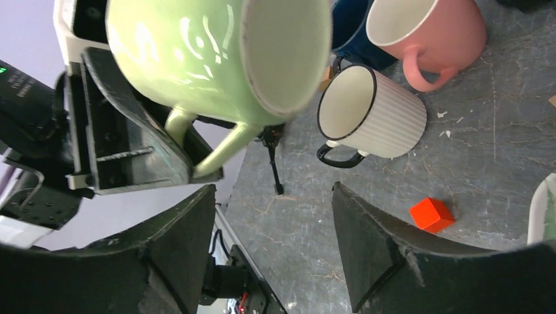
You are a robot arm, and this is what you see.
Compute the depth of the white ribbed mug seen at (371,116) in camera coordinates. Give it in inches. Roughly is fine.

Around 11 inches.

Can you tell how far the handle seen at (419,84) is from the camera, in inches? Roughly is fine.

I'd say 10 inches.

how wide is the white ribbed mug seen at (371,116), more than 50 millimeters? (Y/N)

Y

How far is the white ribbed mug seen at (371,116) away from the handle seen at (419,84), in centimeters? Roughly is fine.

It's about 5 centimeters.

